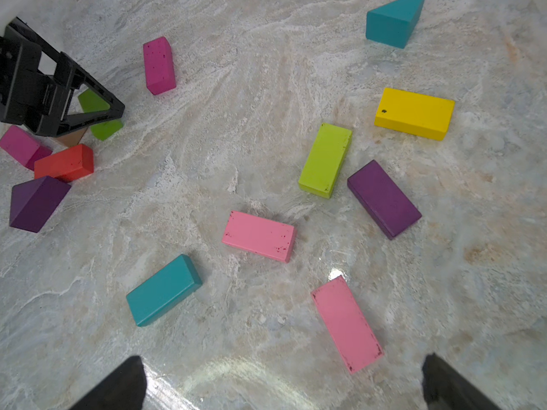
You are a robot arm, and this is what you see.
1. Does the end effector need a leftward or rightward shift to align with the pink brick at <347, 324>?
Right.
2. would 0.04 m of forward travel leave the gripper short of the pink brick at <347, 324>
Yes.
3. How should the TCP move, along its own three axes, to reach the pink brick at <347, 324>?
Right by 0.043 m, down by 0.078 m, forward by 0.092 m.
